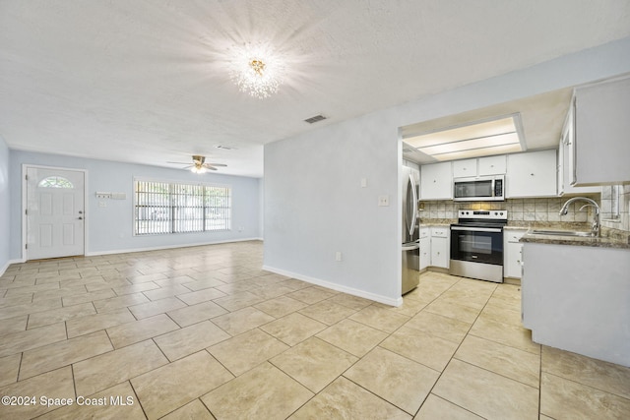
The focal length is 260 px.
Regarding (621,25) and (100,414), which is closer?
(100,414)

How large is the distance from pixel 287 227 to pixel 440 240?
275cm

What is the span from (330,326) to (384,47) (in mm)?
2480

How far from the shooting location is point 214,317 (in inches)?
106

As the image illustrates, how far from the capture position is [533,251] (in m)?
2.24

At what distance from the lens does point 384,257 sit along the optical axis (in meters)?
3.14

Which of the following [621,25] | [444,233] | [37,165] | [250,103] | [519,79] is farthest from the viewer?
[37,165]

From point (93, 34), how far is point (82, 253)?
626 centimetres

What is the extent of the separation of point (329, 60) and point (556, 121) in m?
2.61

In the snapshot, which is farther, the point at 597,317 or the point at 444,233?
the point at 444,233

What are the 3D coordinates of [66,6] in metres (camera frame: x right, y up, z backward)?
(-1.50, 1.23, -1.54)

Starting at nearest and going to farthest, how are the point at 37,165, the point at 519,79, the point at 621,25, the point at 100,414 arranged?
the point at 100,414, the point at 621,25, the point at 519,79, the point at 37,165

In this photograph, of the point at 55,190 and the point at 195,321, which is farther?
the point at 55,190

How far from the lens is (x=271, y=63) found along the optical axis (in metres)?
2.14

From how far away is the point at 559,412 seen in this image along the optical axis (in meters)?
1.45

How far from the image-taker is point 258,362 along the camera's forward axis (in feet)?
6.29

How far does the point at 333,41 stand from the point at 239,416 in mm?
2491

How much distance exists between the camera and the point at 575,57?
1985 mm

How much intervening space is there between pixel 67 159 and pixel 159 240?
2788mm

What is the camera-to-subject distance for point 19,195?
17.3 feet

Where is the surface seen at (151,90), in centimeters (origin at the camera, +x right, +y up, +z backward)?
(-172, 126, -267)

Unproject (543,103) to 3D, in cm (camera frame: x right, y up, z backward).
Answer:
(210, 97, -234)

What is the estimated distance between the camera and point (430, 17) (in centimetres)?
164
